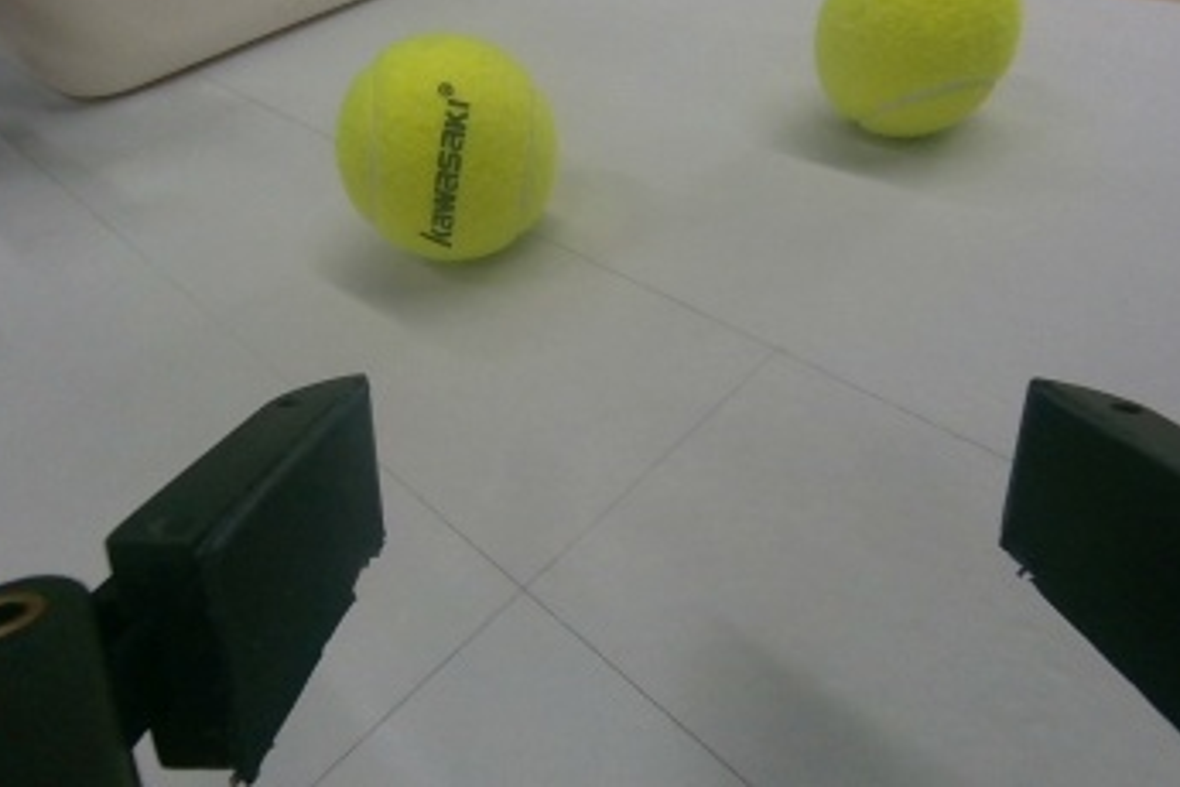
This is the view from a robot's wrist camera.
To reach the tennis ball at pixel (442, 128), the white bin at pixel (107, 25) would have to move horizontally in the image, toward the right.
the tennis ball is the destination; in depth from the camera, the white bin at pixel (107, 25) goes closer
